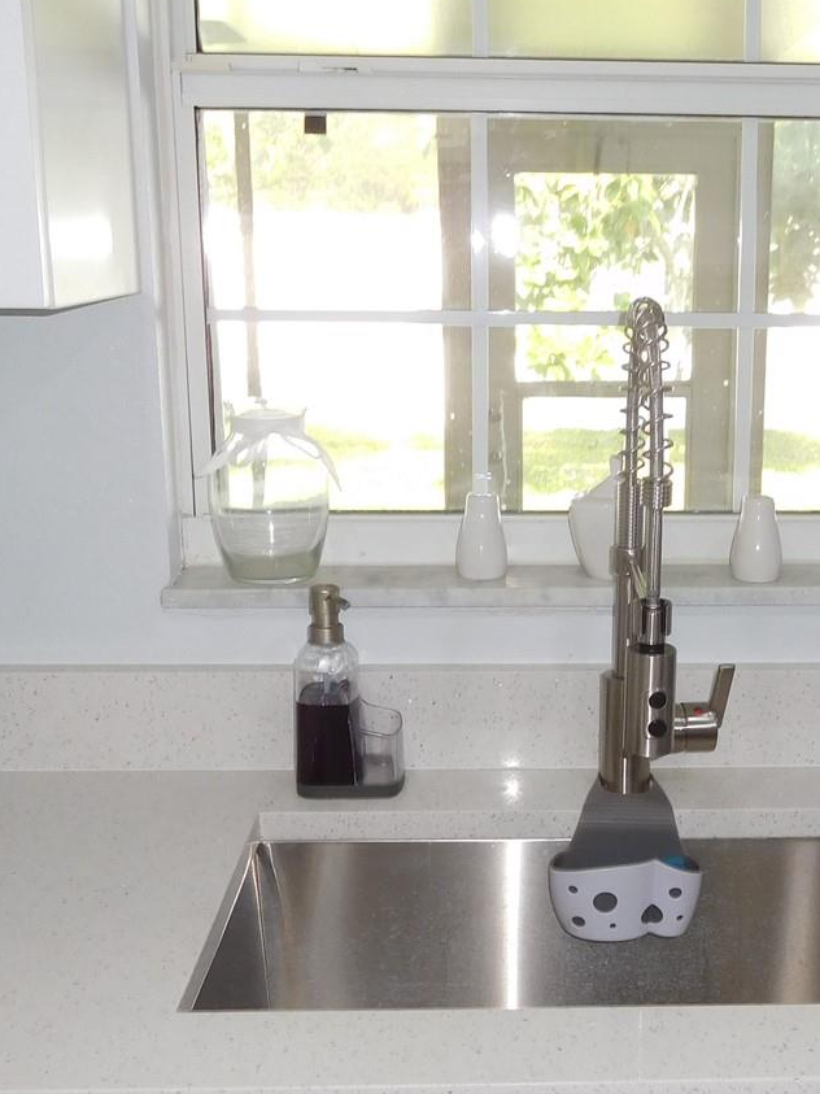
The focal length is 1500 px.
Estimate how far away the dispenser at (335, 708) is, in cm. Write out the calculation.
Endpoints: (335, 584), (340, 797)
True size ≈ 20.8 cm
Size in pixels = √((340 − 335)² + (797 − 584)²) = 213 px
Depth = focal length × true size ÷ size in pixels = 1500 × 20.8 ÷ 213 = 146.5 cm
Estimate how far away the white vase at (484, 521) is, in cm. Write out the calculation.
Endpoints: (481, 472), (480, 583)
True size ≈ 11.4 cm
Size in pixels = √((481 − 480)² + (583 − 472)²) = 111 px
Depth = focal length × true size ÷ size in pixels = 1500 × 11.4 ÷ 111 = 154.1 cm
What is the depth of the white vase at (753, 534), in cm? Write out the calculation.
Endpoints: (756, 494), (756, 585)
True size ≈ 9.4 cm
Size in pixels = 585 − 494 = 91 px
Depth = focal length × true size ÷ size in pixels = 1500 × 9.4 ÷ 91 = 154.9 cm
